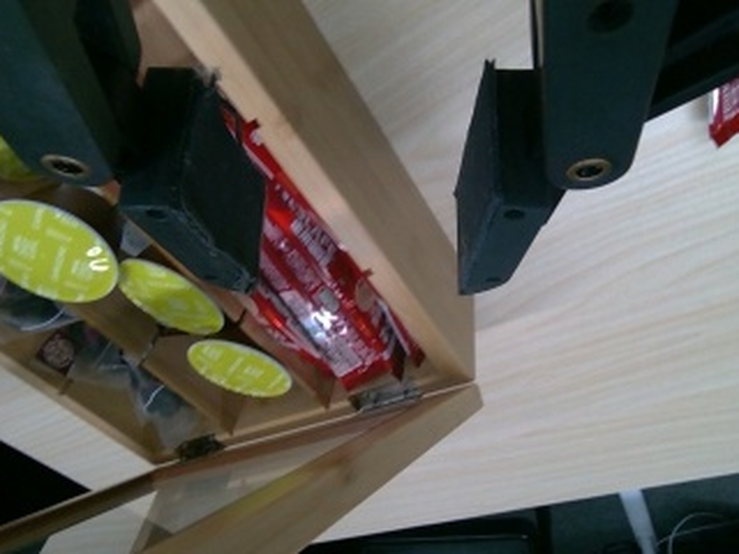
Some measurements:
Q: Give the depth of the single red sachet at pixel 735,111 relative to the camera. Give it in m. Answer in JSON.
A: {"estimate_m": 0.202}
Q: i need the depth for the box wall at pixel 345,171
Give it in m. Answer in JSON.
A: {"estimate_m": 0.190}
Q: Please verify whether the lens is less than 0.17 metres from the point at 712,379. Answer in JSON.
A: {"estimate": false}
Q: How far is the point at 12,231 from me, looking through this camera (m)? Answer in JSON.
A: {"estimate_m": 0.205}
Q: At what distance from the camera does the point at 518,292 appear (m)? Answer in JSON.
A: {"estimate_m": 0.293}
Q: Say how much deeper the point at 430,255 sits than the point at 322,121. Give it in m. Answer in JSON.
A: {"estimate_m": 0.054}
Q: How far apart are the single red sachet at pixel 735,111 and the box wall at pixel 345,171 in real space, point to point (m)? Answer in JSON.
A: {"estimate_m": 0.168}
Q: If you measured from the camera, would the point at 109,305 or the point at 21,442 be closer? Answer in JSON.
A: {"estimate": "point at 109,305"}
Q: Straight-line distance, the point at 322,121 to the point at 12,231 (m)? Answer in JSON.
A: {"estimate_m": 0.131}
